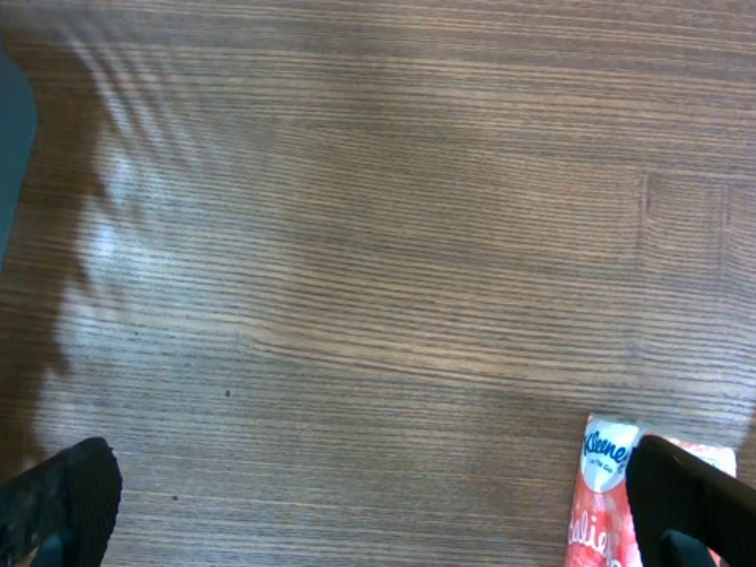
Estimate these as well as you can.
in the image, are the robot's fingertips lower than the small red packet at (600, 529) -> no
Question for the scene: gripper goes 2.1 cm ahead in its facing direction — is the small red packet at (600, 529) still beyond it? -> yes
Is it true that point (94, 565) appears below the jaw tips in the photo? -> yes
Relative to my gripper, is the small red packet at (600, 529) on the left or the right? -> right
